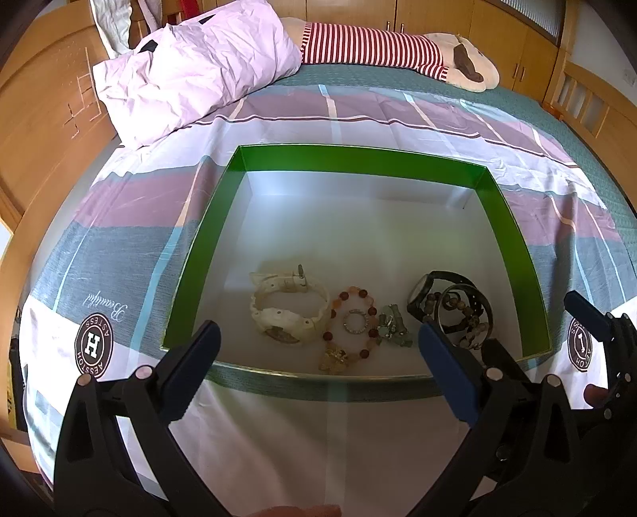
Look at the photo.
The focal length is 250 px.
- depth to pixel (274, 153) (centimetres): 23.4
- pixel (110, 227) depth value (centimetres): 26.9
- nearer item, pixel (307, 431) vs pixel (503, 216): pixel (307, 431)
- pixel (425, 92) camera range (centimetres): 53.8
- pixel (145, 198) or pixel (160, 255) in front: pixel (160, 255)
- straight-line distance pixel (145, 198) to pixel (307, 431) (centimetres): 36.5
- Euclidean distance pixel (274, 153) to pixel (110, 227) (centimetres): 27.8
